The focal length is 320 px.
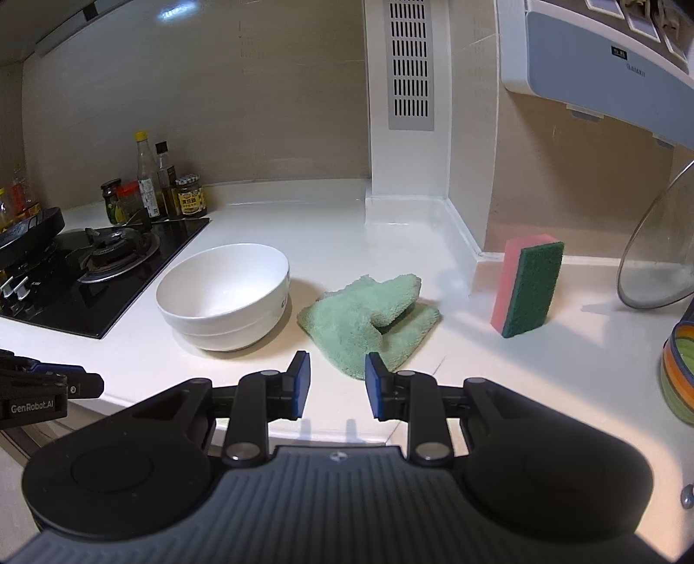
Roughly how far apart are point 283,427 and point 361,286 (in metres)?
0.23

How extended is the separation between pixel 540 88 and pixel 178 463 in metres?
0.34

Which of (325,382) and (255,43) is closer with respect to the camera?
(325,382)

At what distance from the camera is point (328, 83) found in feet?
2.01

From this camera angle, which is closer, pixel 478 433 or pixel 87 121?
pixel 478 433

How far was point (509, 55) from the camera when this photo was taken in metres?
0.23

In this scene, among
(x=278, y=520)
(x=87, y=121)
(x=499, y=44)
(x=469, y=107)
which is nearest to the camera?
(x=278, y=520)

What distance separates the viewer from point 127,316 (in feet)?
1.32

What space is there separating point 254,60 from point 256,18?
4.32 inches

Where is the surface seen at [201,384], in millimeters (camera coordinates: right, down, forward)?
(-39, 30, 84)

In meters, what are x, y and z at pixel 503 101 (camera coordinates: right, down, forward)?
(0.185, -0.200, 0.282)

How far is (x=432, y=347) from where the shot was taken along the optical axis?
33.7 centimetres

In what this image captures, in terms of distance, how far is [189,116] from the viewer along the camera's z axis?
666mm

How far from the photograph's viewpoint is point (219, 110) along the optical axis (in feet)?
2.16

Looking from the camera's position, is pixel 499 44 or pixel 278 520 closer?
pixel 278 520

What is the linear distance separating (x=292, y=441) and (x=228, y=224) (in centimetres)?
53.2

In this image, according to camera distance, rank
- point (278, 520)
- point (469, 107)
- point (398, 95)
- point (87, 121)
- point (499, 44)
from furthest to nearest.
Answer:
point (87, 121) > point (398, 95) > point (469, 107) > point (499, 44) > point (278, 520)

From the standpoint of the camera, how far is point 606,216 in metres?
0.32

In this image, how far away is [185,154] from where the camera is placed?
0.72 metres

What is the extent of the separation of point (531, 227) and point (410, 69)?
1.124ft

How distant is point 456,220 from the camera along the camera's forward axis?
0.49 metres

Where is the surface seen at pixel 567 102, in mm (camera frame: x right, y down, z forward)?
(214, -166, 206)

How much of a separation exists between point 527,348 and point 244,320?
1.025ft
